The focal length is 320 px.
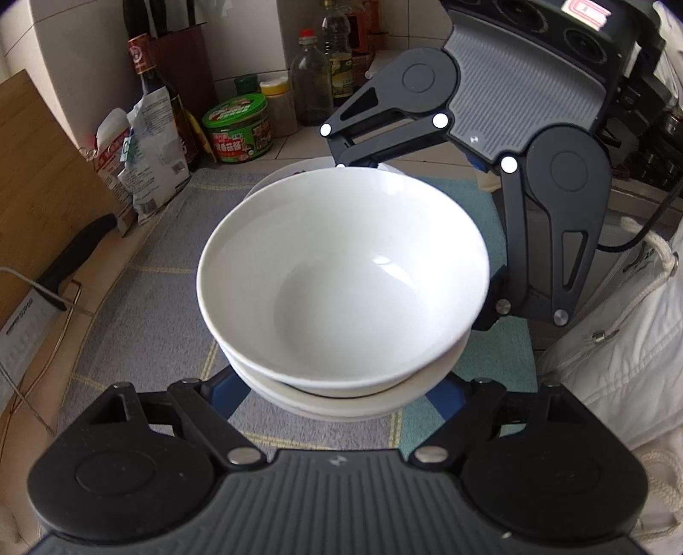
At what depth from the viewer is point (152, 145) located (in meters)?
0.349

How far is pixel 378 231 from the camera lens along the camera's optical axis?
156 millimetres

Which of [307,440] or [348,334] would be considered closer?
[348,334]

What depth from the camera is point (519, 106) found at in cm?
10.8

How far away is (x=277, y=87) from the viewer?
16.77 inches

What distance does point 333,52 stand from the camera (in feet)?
1.564

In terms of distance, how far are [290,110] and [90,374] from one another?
1.544 ft

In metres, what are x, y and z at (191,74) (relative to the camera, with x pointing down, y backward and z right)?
(-0.343, -0.391, -0.236)

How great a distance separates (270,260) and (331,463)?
0.348 feet

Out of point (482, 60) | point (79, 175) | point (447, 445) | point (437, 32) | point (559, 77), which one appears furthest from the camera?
point (437, 32)

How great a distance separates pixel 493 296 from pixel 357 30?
63.1 cm

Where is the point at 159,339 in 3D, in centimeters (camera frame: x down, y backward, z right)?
(4.9, -26.7, -16.9)

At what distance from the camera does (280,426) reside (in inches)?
8.51

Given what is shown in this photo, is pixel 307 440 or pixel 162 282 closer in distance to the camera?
pixel 307 440

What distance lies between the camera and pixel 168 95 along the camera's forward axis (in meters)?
0.339

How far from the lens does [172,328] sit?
0.274 m

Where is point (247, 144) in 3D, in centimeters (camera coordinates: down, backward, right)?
(-21.0, -42.6, -13.3)

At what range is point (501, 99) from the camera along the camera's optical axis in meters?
0.112

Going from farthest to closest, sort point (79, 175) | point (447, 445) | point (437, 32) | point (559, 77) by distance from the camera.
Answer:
point (437, 32)
point (79, 175)
point (559, 77)
point (447, 445)

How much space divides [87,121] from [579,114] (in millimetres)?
547

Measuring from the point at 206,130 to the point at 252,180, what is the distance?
12.2 centimetres

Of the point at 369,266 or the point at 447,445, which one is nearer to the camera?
the point at 447,445

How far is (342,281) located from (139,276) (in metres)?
0.282
